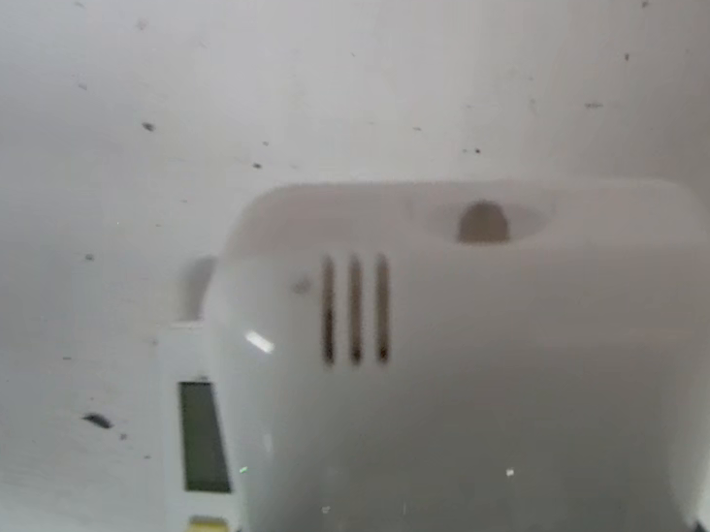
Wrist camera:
Question: So how far away from us is the surface at (197, 230) in this picture (cm)? Just the number.
Answer: 19.6

Question: Camera distance of the surface at (173, 3) (cm)? Just the number.
Answer: 19.0

Question: Is the surface at (405, 62) farther from the camera than the surface at (454, 480)? Yes or no?
Answer: Yes.

Question: what is distance of the surface at (7, 59) to the camera
Report lengths in cm. Just the number.
Answer: 21.5

